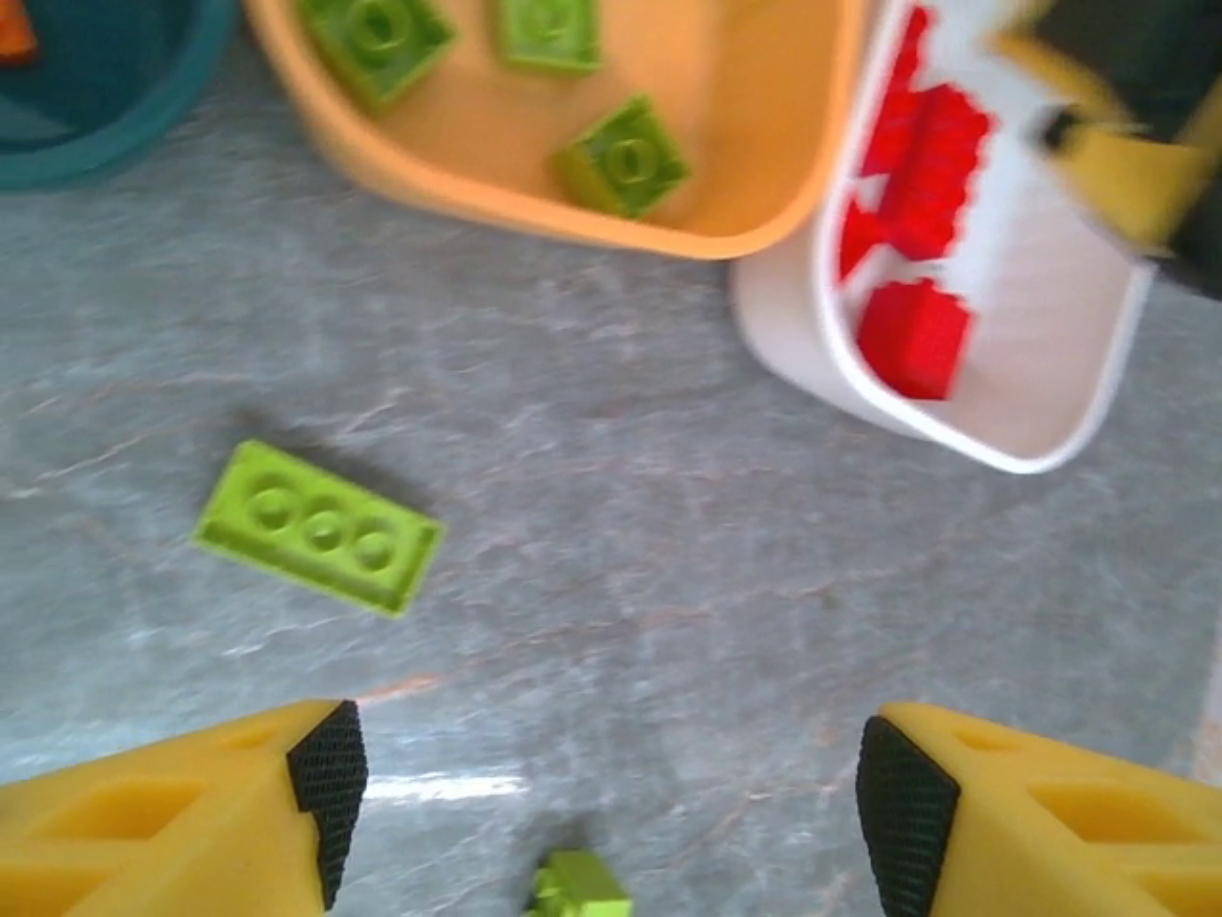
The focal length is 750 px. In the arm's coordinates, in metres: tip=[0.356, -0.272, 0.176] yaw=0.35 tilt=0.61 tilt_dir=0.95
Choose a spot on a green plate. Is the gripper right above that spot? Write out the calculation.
Green plate: at (317, 526)
Where the gripper would land: (364, 527)
Gap right in the picture ≈ -0.013 m
Gap up in the picture ≈ 0.002 m
Picture right, in the arm's axes = (cos(yaw), sin(yaw)) = (cos(0.35), sin(0.35)) = (0.939, 0.343)
Picture up, in the arm's axes = (-sin(yaw), cos(yaw)) = (-0.343, 0.939)
Move = gap right * picture right + gap up * picture up = -0.013 * (0.939, 0.343) + 0.002 * (-0.343, 0.939) = (-0.013, -0.003) m
New position = tip + move = (0.356, -0.272) + (-0.013, -0.003) = (0.343, -0.275) m
Length of the move = sqrt((-0.013)^2 + (-0.003)^2) = 0.013 m
Lined up (within 0.02 m)? 0.013 < 0.02, so yes
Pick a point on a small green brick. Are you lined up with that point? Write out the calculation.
Small green brick: at (579, 883)
Where the gripper would land: (364, 527)
Gap right in the picture ≈ 0.064 m
Gap up in the picture ≈ -0.134 m
Picture right, in the arm's axes = (cos(yaw), sin(yaw)) = (cos(0.35), sin(0.35)) = (0.939, 0.343)
Picture up, in the arm's axes = (-sin(yaw), cos(yaw)) = (-0.343, 0.939)
Move = gap right * picture right + gap up * picture up = 0.064 * (0.939, 0.343) + (-0.134) * (-0.343, 0.939) = (0.106, -0.104) m
New position = tip + move = (0.356, -0.272) + (0.106, -0.104) = (0.462, -0.376) m
Length of the move = sqrt(0.106^2 + (-0.104)^2) = 0.148 m
Lined up (within 0.02 m)? 0.148 >= 0.02, so no
